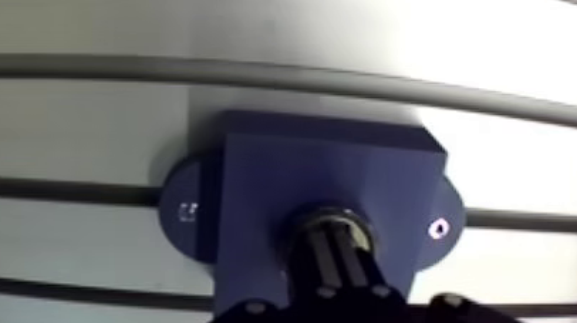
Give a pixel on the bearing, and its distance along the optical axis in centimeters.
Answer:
(329, 214), 17.9 centimeters

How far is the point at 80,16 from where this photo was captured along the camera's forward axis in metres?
0.17

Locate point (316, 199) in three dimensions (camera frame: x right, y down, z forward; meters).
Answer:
(0.009, 0.013, 0.181)

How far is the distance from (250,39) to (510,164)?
4.55 inches

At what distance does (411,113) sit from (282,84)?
4.9 centimetres

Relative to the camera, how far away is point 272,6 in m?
0.18

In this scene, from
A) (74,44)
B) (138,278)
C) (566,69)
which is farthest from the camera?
(138,278)

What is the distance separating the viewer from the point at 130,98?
186mm

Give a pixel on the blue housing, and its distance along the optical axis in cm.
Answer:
[265, 178], 17.6 cm

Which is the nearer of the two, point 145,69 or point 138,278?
point 145,69

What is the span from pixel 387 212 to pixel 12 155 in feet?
0.46

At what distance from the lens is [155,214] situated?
0.21m

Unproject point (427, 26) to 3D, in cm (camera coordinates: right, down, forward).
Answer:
(4.9, -4.8, 18.5)

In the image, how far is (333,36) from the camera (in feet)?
0.60

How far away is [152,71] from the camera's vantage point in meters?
0.19

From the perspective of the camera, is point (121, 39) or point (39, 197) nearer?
point (121, 39)

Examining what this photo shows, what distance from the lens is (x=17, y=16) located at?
0.552 ft

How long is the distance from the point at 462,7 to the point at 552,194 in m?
0.09

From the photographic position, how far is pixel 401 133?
7.46 inches
